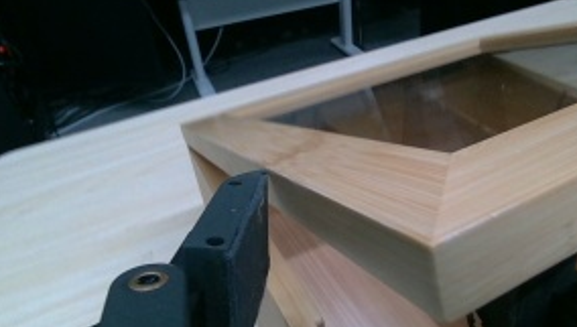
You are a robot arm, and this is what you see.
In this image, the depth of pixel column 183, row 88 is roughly 84.0 inches.
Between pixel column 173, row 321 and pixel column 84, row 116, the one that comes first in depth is pixel column 173, row 321.
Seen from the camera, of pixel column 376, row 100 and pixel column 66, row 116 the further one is pixel column 66, row 116.
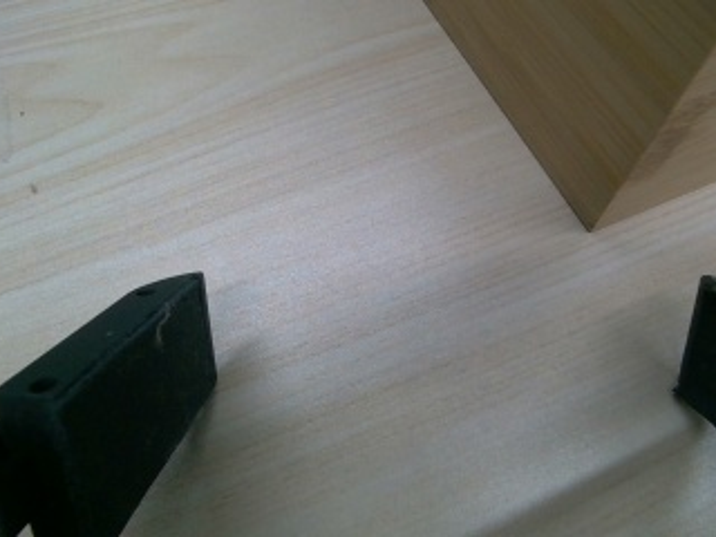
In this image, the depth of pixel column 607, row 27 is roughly 3.1 inches.
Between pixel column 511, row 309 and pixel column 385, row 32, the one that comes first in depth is pixel column 511, row 309.
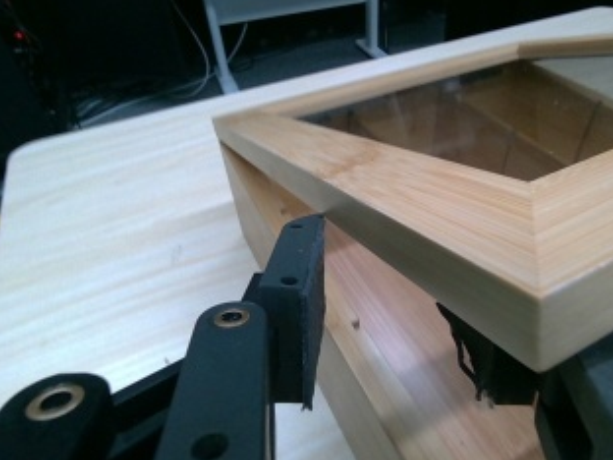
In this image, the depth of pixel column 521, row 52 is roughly 11.7 inches.
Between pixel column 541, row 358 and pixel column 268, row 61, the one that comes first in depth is pixel column 541, row 358.
